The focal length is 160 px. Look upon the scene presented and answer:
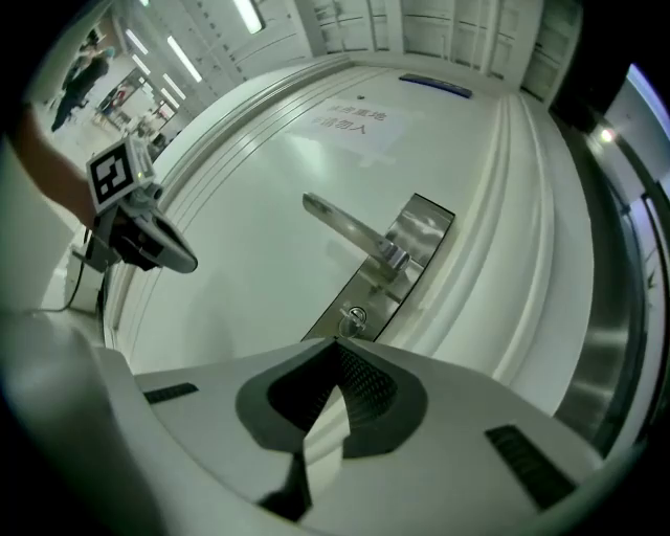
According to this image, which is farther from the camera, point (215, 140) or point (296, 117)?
point (215, 140)

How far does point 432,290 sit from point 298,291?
0.578ft

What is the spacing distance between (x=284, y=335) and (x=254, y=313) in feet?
0.197

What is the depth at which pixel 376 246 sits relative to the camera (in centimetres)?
14.3

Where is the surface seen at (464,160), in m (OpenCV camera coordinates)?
(0.251, -0.204, 0.230)

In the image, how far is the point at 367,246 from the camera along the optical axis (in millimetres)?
150

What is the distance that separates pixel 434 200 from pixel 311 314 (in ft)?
0.830

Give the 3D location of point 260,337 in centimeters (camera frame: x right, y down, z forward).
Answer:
(-11.4, 10.9, 20.8)

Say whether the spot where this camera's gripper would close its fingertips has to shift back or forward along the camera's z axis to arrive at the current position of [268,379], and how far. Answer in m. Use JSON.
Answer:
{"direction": "back", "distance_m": 0.051}

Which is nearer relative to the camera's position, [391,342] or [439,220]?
[391,342]

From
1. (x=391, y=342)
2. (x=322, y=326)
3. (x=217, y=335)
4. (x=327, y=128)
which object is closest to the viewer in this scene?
(x=391, y=342)

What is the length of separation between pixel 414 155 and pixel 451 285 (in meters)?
0.250

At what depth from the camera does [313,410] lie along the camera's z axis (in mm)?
75

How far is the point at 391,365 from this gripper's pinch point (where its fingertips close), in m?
0.050

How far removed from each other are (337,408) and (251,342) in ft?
0.497

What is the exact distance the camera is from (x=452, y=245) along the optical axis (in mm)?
190

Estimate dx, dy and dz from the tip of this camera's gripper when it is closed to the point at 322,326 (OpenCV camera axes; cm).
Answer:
(-1.1, 2.6, 8.6)

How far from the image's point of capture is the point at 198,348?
0.727ft

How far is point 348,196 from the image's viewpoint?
24.9 cm

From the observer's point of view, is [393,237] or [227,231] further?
[227,231]

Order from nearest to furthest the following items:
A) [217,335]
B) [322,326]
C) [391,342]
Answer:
[391,342]
[322,326]
[217,335]

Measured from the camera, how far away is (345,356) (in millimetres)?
95

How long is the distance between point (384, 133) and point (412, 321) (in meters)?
0.375

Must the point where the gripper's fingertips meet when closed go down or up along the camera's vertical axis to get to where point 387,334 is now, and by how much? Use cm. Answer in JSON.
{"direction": "down", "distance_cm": 3.0}

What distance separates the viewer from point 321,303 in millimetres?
207

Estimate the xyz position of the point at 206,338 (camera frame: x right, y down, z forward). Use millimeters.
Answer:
(-237, 136, 224)

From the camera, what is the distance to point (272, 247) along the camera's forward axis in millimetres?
248
